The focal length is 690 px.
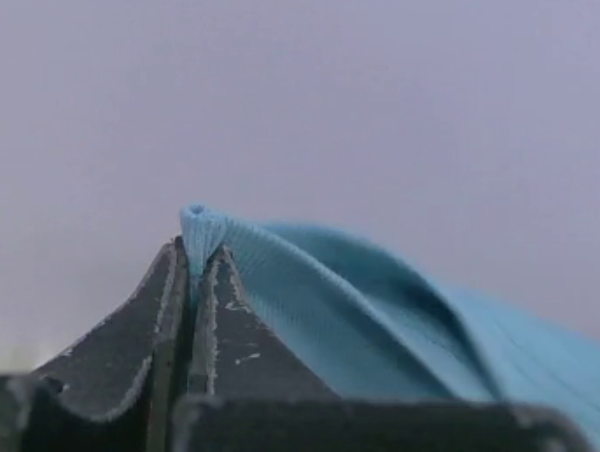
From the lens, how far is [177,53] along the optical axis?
13.19 inches

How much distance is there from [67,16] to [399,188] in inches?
8.96

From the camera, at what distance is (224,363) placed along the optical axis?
0.09 metres

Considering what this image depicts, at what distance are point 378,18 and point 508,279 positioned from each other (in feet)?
0.92

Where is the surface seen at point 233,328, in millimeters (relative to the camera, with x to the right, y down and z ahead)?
(-10, 14, 98)

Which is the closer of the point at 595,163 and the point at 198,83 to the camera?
the point at 198,83

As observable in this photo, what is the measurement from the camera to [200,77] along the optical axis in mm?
349

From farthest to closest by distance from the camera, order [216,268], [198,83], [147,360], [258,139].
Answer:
[258,139] > [198,83] > [216,268] > [147,360]

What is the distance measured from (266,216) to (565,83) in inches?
7.58

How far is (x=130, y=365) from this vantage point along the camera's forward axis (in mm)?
83

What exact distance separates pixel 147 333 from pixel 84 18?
0.847ft

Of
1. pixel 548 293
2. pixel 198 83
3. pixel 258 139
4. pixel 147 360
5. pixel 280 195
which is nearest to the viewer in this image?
pixel 147 360

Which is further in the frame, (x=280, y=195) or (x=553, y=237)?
(x=553, y=237)

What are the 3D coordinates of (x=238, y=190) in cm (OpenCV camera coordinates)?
(-3.9, -2.3, 42.6)

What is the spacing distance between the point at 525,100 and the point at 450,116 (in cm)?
4.1

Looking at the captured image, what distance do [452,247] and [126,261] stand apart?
0.23 m

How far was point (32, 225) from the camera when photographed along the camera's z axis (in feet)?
1.43

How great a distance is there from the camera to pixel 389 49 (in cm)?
34.7

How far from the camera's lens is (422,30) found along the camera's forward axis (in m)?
0.34

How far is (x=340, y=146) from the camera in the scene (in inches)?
15.80

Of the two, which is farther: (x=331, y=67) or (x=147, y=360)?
(x=331, y=67)

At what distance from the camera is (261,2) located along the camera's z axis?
12.44 inches

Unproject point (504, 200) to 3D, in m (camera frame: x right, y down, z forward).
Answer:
(0.131, -0.017, 0.459)
